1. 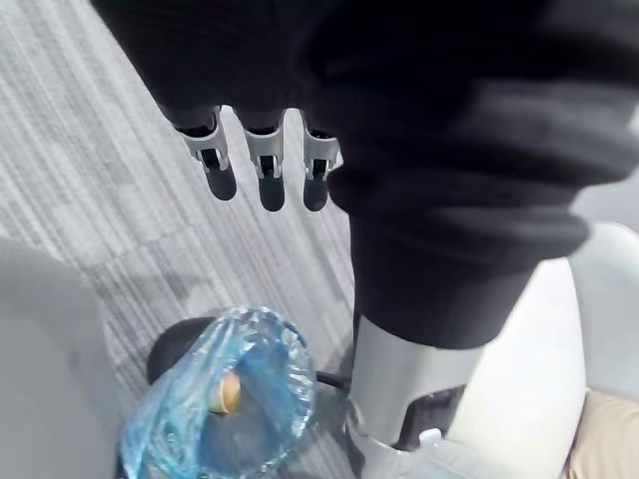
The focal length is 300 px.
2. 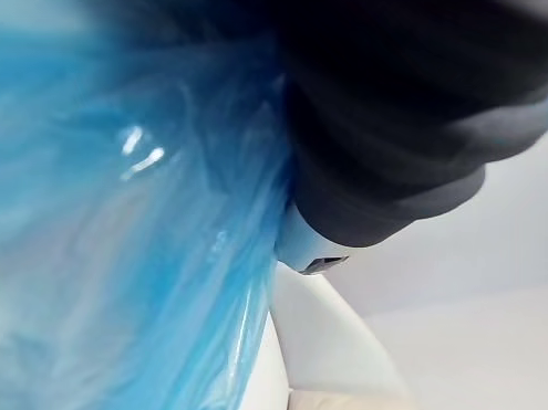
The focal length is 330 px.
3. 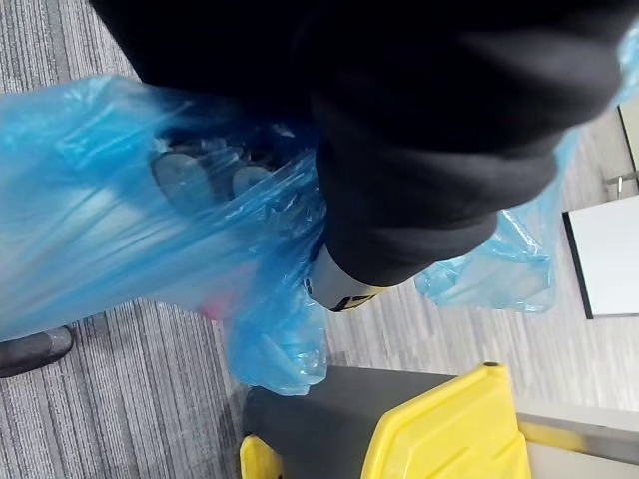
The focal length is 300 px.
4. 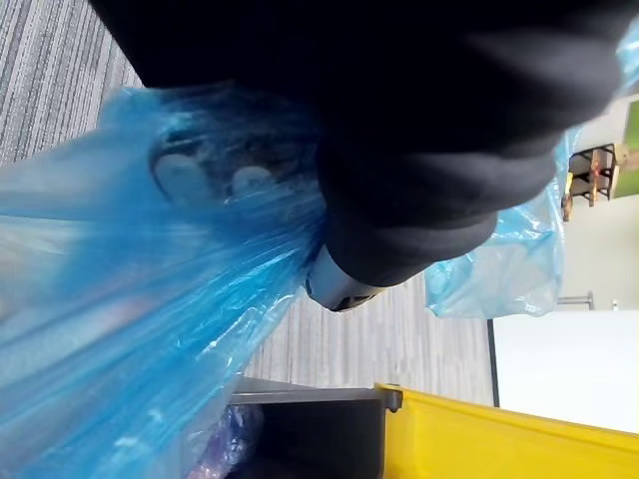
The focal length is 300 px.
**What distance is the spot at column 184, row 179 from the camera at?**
about 10.8 cm

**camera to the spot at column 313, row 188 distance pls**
about 10.3 cm

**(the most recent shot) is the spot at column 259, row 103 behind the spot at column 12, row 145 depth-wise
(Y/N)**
N

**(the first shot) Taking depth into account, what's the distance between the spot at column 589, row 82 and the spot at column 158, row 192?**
about 64.3 cm

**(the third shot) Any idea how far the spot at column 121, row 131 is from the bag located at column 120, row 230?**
about 3.6 cm

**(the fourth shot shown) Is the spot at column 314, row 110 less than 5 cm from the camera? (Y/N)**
N

